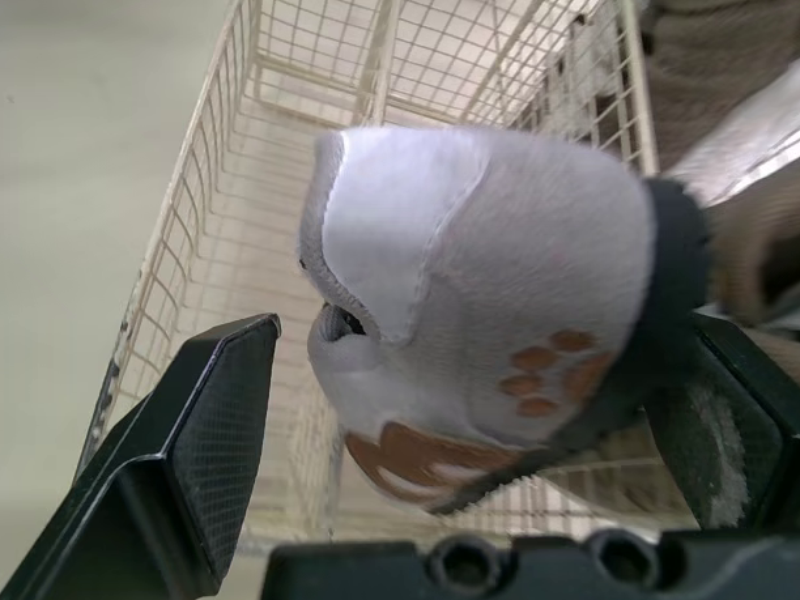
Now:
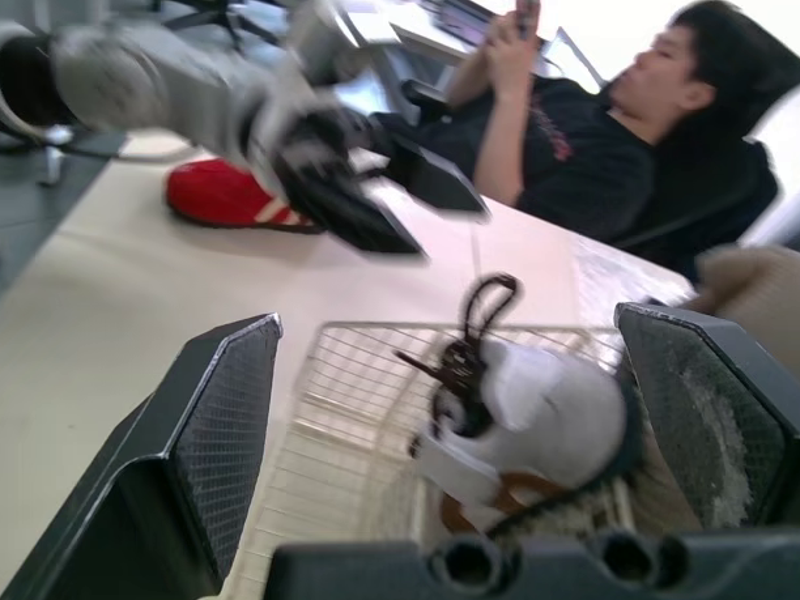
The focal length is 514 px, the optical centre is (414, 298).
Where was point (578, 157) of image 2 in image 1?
out of view
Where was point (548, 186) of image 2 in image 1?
out of view
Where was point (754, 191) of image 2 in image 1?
out of view
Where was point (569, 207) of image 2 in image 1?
out of view
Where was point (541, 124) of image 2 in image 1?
out of view
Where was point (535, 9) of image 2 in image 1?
out of view
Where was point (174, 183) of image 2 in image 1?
out of view
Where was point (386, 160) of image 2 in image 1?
out of view
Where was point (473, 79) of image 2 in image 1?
out of view
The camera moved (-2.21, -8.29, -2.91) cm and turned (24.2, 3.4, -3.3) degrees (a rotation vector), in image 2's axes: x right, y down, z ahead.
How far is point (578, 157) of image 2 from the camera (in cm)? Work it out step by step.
Match in image 1: out of view, so can't triangulate
Depth by eye ~ 91.4 cm
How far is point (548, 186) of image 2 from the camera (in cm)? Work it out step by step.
Match in image 1: out of view, so can't triangulate
Depth by eye ~ 90.8 cm
